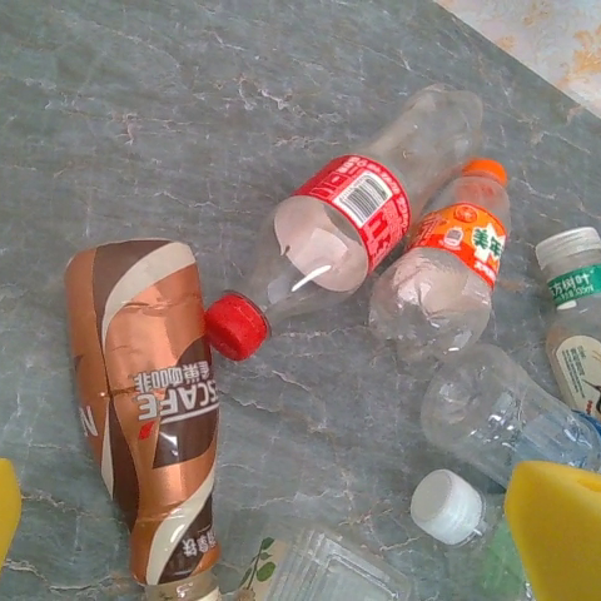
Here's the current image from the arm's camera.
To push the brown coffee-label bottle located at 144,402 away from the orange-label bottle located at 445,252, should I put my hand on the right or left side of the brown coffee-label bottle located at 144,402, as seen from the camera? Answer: right
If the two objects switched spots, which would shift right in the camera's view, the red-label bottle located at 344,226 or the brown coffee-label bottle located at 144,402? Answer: the brown coffee-label bottle
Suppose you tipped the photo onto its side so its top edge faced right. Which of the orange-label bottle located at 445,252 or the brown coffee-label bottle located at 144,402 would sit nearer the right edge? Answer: the orange-label bottle
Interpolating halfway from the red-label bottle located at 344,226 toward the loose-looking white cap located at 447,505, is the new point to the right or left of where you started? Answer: right
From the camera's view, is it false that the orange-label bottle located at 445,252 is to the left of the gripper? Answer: yes
